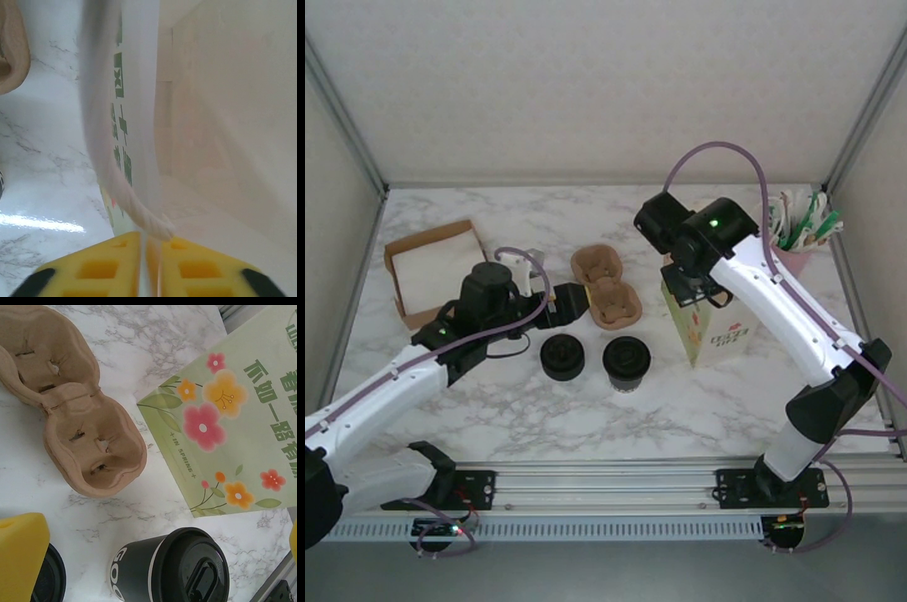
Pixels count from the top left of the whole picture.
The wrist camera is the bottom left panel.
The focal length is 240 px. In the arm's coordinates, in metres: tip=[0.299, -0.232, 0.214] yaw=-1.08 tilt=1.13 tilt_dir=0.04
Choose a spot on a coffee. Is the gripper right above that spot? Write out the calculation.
Coffee: pixel (177, 572)
Spot straight below the gripper: (28, 546)
Offset right in the image: about 0.083 m
Offset up in the image: about -0.019 m
Image right, in the arm's axes = (cos(yaw), sin(yaw)) = (cos(-1.08), sin(-1.08)) = (0.471, -0.882)
Image up, in the arm's axes = (-sin(yaw), cos(yaw)) = (0.882, 0.471)
Move = offset right * image right + offset up * image up = 0.083 * (0.471, -0.882) + (-0.019) * (0.882, 0.471) = (0.022, -0.082) m
Goal = tip + move = (0.299, -0.232) + (0.022, -0.082) = (0.321, -0.314) m
Distance to move = sqrt(0.022^2 + (-0.082)^2) = 0.085 m
Lined up (within 0.02 m)? 0.085 >= 0.02, so no
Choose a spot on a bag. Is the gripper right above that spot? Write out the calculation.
Bag: pixel (261, 410)
Spot straight below the gripper: (28, 546)
Offset right in the image: about 0.152 m
Offset up in the image: about 0.138 m
Image right, in the arm's axes = (cos(yaw), sin(yaw)) = (cos(-1.08), sin(-1.08)) = (0.471, -0.882)
Image up, in the arm's axes = (-sin(yaw), cos(yaw)) = (0.882, 0.471)
Move = offset right * image right + offset up * image up = 0.152 * (0.471, -0.882) + 0.138 * (0.882, 0.471) = (0.193, -0.069) m
Goal = tip + move = (0.299, -0.232) + (0.193, -0.069) = (0.492, -0.301) m
Distance to move = sqrt(0.193^2 + (-0.069)^2) = 0.205 m
Lined up (within 0.02 m)? 0.205 >= 0.02, so no
